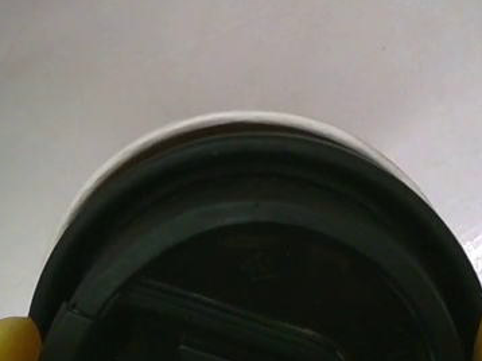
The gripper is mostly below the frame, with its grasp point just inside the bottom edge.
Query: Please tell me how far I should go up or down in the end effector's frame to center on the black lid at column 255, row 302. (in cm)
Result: Up by 1.0cm.
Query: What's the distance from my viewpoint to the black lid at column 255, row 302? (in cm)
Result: Approximately 8.8cm.
